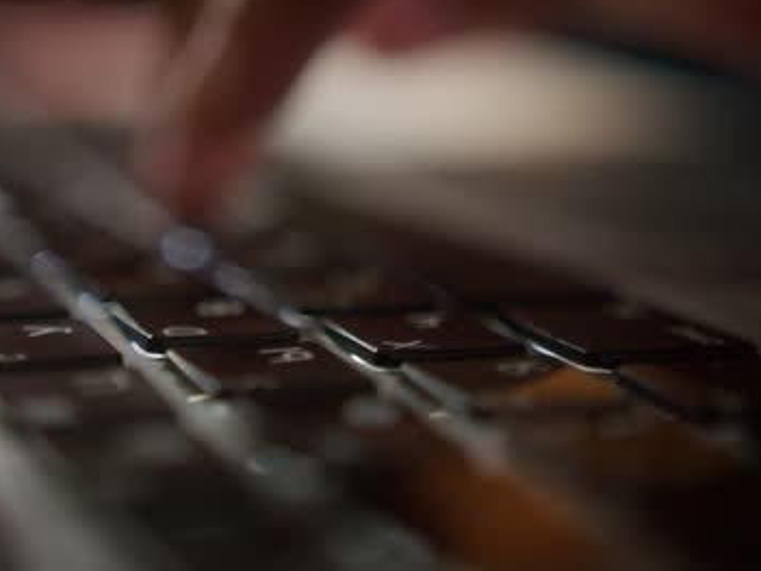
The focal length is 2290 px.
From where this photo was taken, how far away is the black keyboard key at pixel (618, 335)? 5.9 inches
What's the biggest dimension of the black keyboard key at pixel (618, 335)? 0.6 inches
